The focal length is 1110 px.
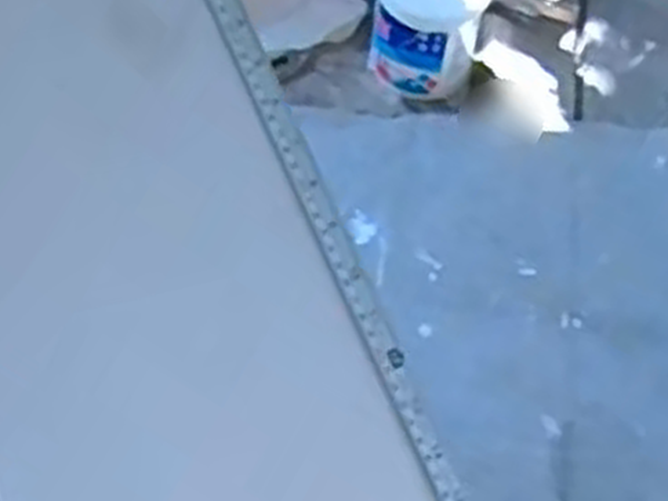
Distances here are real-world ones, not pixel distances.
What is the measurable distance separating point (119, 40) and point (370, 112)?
4.222 feet

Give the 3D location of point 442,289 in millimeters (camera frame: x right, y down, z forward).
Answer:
(164, 59, 1677)

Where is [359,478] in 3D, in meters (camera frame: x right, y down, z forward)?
(0.013, 0.113, 0.545)

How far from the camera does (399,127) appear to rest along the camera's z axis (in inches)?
73.97

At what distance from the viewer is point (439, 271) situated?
1.697 meters

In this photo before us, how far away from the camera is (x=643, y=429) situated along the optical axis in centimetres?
151.4

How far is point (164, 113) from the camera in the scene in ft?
1.988

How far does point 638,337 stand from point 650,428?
16.3 cm

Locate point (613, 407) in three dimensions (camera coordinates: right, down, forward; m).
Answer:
(0.394, 0.221, 1.543)

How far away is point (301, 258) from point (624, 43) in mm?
1498

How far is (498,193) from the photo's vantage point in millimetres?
1804

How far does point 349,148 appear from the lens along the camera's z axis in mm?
1834

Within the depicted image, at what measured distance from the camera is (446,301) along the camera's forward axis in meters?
1.662

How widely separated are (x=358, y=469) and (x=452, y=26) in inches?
52.45

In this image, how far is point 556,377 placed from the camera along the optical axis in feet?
5.180

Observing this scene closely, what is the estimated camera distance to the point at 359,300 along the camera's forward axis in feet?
1.862

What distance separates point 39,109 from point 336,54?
1.380m
